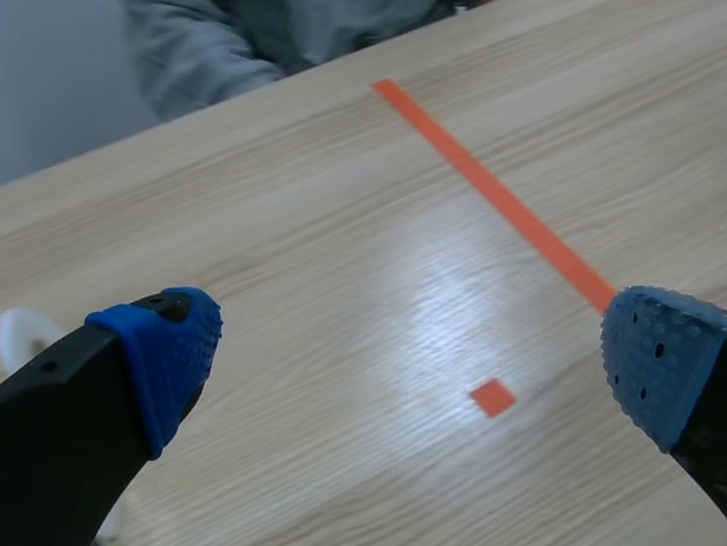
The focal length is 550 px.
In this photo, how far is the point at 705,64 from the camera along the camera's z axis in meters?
0.49

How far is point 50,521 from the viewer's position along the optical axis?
0.07m

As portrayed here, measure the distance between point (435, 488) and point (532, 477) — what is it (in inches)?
2.09

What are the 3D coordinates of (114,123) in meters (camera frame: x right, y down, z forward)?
(-0.436, -0.263, 0.967)

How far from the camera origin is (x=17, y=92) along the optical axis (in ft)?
2.81

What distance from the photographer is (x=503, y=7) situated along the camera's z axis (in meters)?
0.59

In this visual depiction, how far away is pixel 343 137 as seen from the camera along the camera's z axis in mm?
485

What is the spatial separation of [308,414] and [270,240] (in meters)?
0.15

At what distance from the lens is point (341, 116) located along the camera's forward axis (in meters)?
0.50

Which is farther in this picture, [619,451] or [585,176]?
[585,176]

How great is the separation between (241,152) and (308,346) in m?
0.21

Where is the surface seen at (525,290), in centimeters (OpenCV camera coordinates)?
(10.9, 1.2, 36.6)

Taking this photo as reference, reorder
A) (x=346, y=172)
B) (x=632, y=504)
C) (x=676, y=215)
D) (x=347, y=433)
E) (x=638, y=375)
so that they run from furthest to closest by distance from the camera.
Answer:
(x=346, y=172)
(x=676, y=215)
(x=347, y=433)
(x=632, y=504)
(x=638, y=375)

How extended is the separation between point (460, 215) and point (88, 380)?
0.36m

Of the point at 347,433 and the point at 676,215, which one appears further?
the point at 676,215

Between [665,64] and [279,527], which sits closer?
[279,527]

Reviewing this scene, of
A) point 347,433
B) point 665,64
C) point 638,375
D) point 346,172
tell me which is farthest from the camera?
point 665,64

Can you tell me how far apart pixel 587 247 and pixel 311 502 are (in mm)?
250

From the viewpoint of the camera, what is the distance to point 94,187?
0.48 m

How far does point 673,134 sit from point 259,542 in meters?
0.43

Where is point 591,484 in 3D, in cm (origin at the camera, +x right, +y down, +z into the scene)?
(12.2, 11.3, 28.6)

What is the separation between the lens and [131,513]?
0.996 ft

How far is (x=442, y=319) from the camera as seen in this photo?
1.180 ft
